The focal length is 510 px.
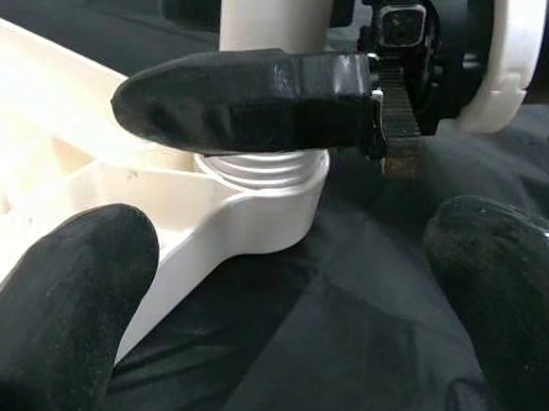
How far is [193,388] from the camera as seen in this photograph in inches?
6.19

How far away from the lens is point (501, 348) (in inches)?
3.06

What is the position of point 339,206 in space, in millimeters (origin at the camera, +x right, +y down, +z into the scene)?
(29, 1, 228)

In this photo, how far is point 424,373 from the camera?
17.4 cm

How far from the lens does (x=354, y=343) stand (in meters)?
0.178

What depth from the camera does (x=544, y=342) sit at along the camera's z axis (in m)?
0.068

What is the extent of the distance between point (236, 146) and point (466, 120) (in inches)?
2.59

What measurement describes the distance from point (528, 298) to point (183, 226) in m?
0.132

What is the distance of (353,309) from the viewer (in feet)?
0.620

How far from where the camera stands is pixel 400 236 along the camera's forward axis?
0.221m

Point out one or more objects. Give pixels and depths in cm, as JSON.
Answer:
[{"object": "socket", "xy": [257, 178], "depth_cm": 17.3}]

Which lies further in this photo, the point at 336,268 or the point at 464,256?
the point at 336,268

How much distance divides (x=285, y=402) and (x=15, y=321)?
11.4cm

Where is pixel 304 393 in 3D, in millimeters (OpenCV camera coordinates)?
(10, 60, 161)

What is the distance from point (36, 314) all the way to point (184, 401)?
10.4 cm

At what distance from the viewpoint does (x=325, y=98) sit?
0.373ft

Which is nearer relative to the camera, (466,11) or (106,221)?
(106,221)
